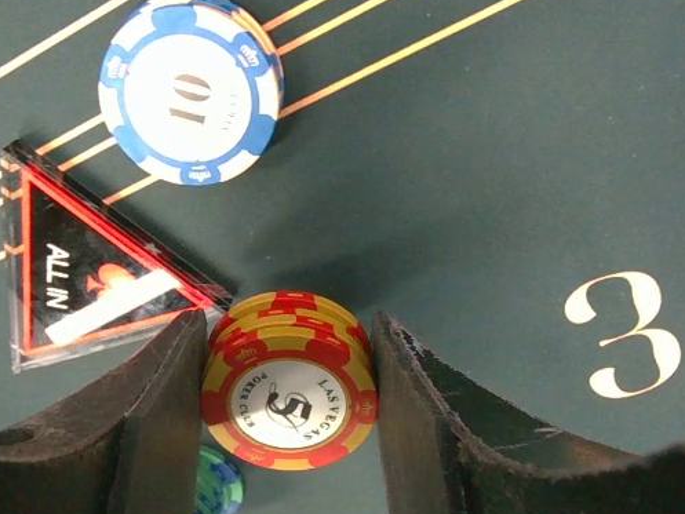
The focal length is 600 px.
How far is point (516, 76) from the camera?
0.141 meters

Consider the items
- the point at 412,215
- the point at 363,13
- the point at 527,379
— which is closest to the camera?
the point at 363,13

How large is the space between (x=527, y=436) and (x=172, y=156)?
0.096 meters

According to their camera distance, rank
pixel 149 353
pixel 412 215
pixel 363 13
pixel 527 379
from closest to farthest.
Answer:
pixel 149 353 < pixel 363 13 < pixel 412 215 < pixel 527 379

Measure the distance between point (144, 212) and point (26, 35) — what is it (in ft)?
0.166

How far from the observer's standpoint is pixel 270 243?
0.527ft

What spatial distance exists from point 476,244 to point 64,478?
12.6cm

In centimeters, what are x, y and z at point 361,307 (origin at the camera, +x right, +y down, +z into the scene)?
(0.5, 1.4, 17.0)

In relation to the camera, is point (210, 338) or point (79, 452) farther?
point (210, 338)

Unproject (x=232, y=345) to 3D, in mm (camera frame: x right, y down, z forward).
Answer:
(-24, 19, 127)

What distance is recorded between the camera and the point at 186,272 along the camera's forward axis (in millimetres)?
161

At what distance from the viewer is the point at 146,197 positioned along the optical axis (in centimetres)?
15.4

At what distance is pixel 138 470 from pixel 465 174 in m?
0.106

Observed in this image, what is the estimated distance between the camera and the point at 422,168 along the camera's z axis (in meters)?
0.151

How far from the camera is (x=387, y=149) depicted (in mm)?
149

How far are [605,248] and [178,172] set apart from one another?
0.111 meters

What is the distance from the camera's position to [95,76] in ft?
0.457

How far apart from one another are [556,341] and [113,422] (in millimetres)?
133

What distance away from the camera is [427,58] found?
139mm

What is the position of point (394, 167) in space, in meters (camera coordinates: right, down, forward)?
(0.013, -0.022, 0.151)

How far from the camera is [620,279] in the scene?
16.6 centimetres
